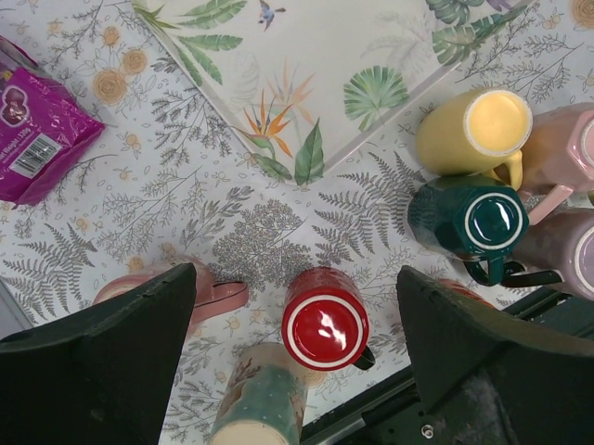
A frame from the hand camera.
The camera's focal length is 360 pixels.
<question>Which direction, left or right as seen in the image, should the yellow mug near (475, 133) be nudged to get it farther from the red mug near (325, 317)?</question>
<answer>right</answer>
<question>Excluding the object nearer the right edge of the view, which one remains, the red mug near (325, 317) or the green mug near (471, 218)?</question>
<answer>the red mug</answer>
